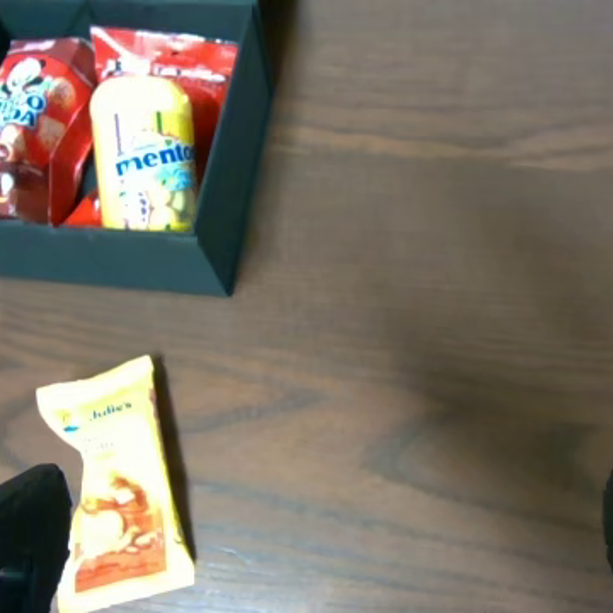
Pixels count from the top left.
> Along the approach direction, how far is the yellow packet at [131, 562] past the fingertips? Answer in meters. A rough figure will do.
0.13 metres
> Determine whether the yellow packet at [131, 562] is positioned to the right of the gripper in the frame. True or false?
false
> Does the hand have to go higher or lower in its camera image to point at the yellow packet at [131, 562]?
down
